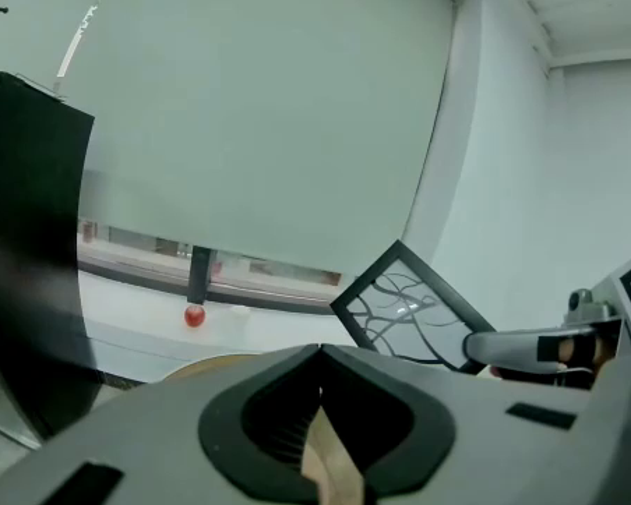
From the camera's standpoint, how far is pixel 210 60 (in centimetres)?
55.5

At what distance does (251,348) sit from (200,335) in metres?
0.194

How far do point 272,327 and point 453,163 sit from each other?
1080 mm

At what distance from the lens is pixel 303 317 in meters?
1.032

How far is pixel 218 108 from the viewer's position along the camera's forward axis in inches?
24.53

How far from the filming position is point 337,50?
65.7 centimetres

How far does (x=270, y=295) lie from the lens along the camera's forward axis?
41.13 inches

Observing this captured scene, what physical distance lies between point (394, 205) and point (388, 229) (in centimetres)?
11.5

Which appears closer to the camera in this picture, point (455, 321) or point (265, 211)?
point (455, 321)

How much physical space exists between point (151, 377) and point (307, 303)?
78.0 cm

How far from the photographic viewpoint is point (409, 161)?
890 millimetres

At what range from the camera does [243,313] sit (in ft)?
2.512

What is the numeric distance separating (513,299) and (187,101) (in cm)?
199.3

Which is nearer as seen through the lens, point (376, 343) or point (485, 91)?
point (376, 343)

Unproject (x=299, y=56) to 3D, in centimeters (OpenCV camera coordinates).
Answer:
(-6.8, -75.8, 63.3)

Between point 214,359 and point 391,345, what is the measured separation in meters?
0.564

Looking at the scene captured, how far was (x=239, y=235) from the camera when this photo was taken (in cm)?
77.8

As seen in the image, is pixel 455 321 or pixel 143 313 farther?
pixel 143 313

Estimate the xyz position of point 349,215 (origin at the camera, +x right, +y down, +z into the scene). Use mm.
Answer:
(146, -158, 882)

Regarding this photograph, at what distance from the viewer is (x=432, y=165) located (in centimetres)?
90.4

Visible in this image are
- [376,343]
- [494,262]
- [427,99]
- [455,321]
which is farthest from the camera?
[494,262]

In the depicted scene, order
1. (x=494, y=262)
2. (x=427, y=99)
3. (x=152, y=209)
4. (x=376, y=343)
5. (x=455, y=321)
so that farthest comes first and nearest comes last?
(x=494, y=262), (x=427, y=99), (x=152, y=209), (x=376, y=343), (x=455, y=321)

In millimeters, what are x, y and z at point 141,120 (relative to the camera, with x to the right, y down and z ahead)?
(-627, -465, 555)
